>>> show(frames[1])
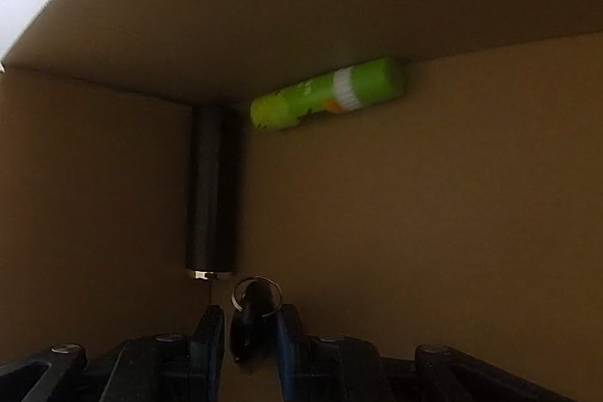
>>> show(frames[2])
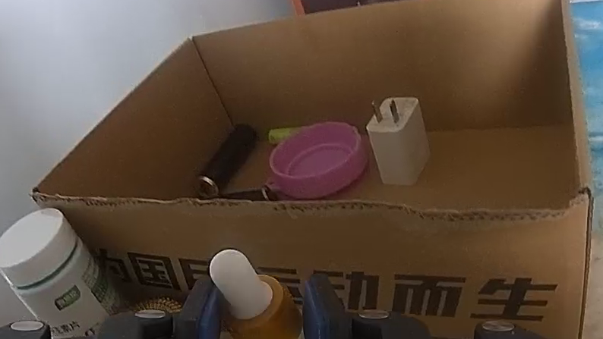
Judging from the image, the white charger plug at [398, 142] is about 6cm long.
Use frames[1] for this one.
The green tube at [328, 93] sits 16cm from the camera.
